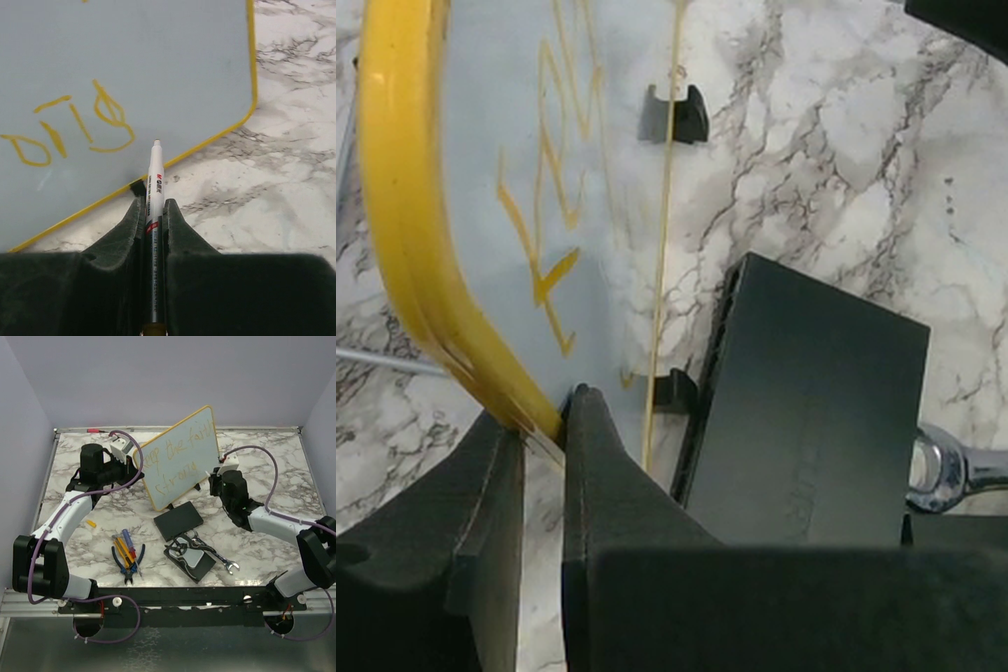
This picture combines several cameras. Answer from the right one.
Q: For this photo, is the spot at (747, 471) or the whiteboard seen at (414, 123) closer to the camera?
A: the whiteboard seen at (414, 123)
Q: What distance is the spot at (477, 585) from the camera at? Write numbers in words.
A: six centimetres
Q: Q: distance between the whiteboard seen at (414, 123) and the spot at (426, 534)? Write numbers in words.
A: four centimetres
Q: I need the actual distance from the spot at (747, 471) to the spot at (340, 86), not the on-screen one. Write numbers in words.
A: twenty-five centimetres
